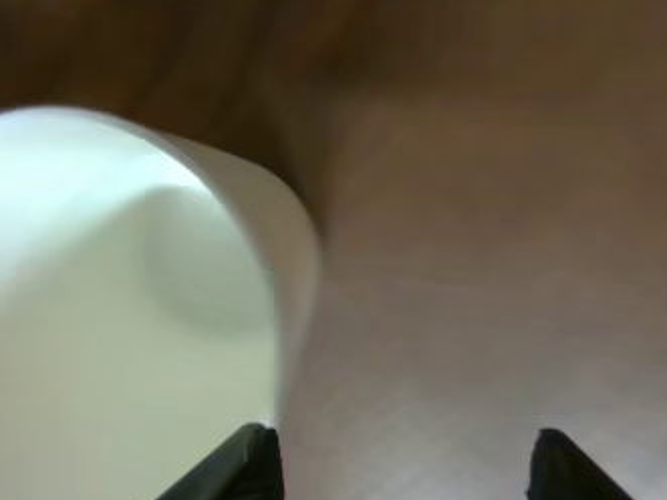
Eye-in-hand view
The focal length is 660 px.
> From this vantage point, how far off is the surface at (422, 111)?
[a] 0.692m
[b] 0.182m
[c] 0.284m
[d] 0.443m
b
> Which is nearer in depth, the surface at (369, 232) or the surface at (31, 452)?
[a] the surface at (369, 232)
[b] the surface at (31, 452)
b
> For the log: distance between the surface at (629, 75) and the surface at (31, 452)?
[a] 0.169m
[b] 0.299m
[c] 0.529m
a
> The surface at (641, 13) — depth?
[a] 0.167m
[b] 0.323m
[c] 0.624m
a
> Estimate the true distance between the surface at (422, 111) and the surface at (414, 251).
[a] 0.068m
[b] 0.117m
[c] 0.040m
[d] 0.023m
c
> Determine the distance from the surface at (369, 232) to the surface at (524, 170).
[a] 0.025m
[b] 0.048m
b
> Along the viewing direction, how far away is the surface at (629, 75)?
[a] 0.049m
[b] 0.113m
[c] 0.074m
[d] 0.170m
d
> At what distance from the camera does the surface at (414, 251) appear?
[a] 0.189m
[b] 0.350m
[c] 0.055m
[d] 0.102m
a
